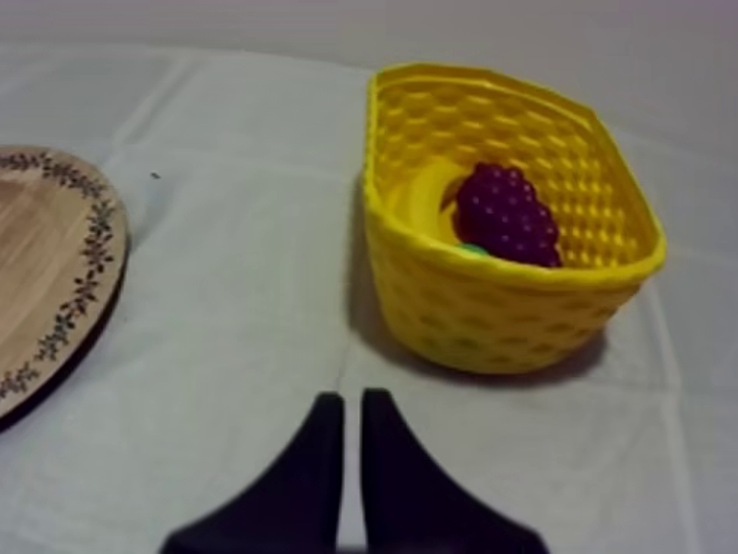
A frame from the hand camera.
Q1. Can you see the basket? Return a boolean.
A1. true

Q2. So how far away from us is the grapes in this picture, in centimetres? Not visible? Then just say "absent".
A2. 40.1 cm

